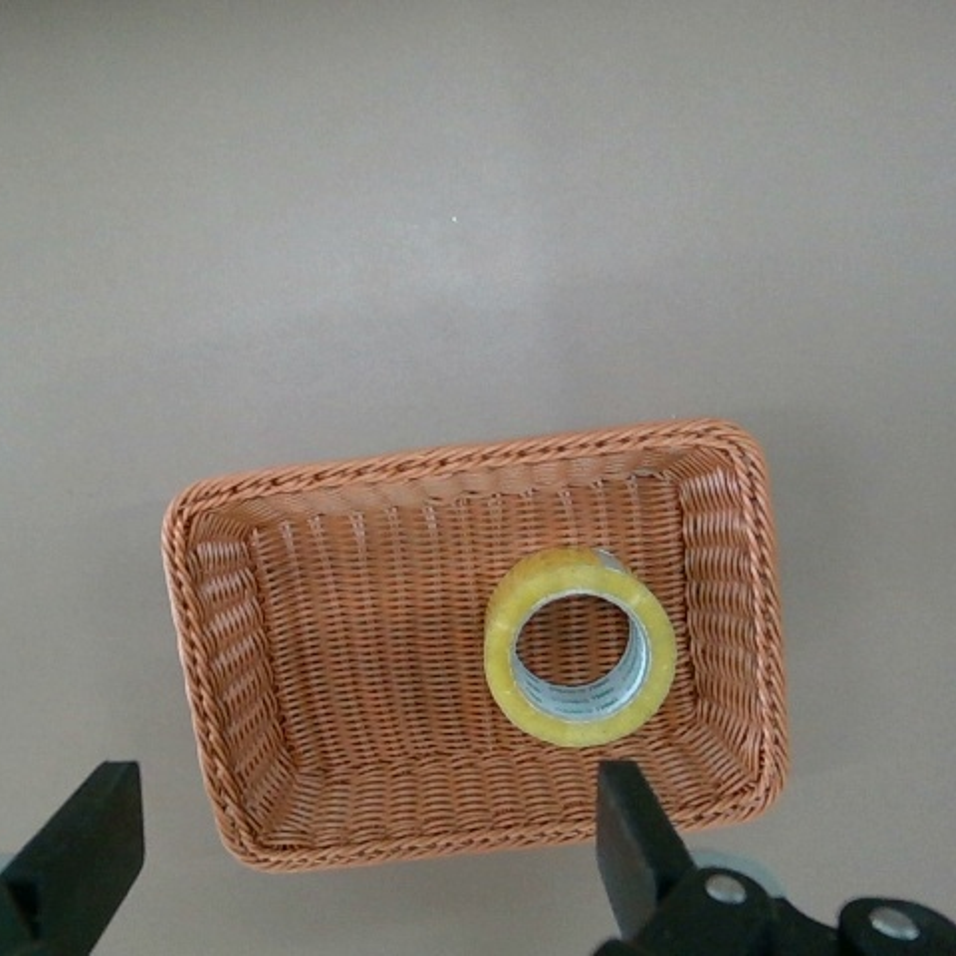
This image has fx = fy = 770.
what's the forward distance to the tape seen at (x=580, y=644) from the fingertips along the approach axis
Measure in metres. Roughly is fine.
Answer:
0.34
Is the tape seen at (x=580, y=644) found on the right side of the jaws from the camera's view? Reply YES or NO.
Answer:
YES
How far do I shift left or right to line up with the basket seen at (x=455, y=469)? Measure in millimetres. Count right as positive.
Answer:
29
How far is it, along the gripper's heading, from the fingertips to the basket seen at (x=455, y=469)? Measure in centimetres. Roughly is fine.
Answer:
27
